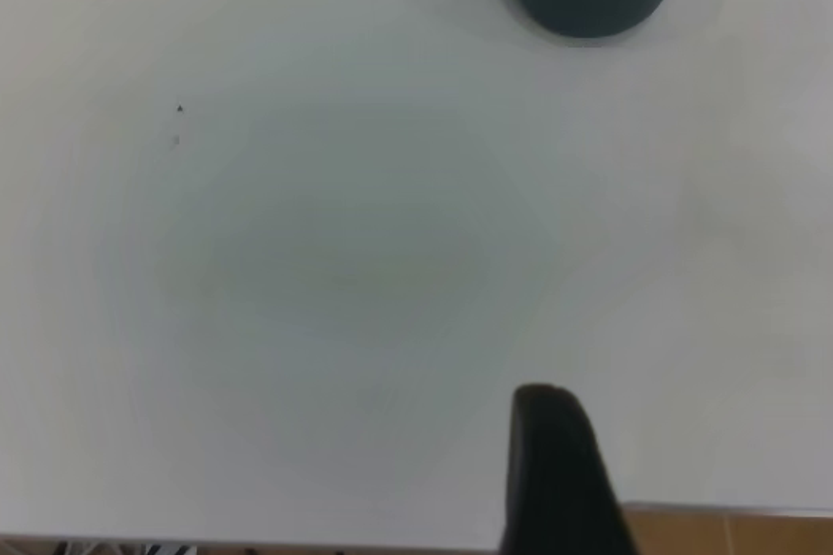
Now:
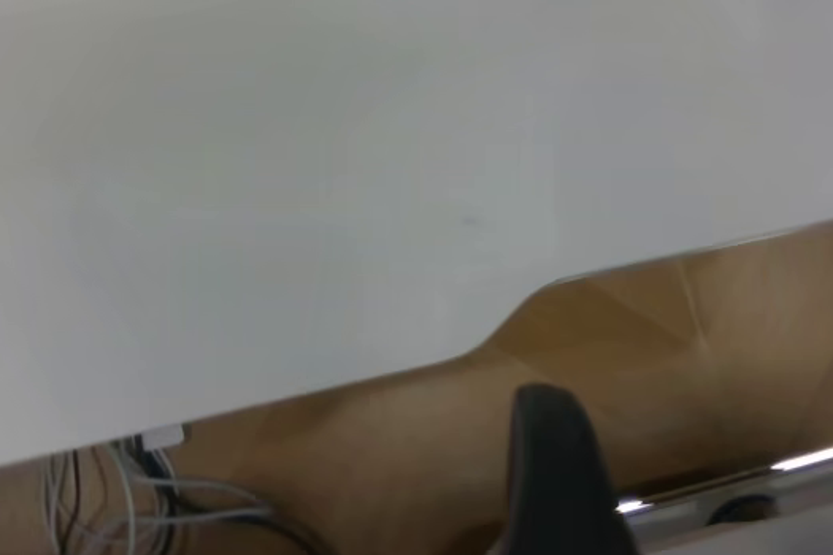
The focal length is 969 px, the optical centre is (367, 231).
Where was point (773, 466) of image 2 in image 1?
out of view
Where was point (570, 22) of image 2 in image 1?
[684, 266]
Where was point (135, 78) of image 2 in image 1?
[286, 222]
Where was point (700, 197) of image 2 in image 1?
[786, 455]
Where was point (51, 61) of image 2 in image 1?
[219, 192]
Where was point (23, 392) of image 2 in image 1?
[106, 472]
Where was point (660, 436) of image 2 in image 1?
out of view
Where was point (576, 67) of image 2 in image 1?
[684, 306]
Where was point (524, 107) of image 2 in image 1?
[628, 329]
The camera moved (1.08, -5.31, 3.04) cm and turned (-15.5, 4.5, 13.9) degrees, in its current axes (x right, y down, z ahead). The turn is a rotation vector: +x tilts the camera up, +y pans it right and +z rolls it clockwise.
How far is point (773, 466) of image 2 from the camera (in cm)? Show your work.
Match in image 1: out of view, so can't triangulate
Estimated depth ≈ 123.6 cm
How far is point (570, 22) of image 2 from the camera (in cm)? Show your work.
Match in image 1: (684, 266)
Lens distortion: small
Corrected for the turn = (684, 266) rotated by (15.5, -4.5, -13.9) degrees = (579, -66)
Shift in y = -66 − 22 = -88 px
Pixels from centre = -66 − 231 = -297 px
Depth = (focal length × move down − pixels from centre × move ahead) / shift = (969 × (-5.31) − (-297) × 3.04) / (-88) = (-5145.39 − (-902.88)) / (-88) = -4242.51 / (-88) = 48.2 cm
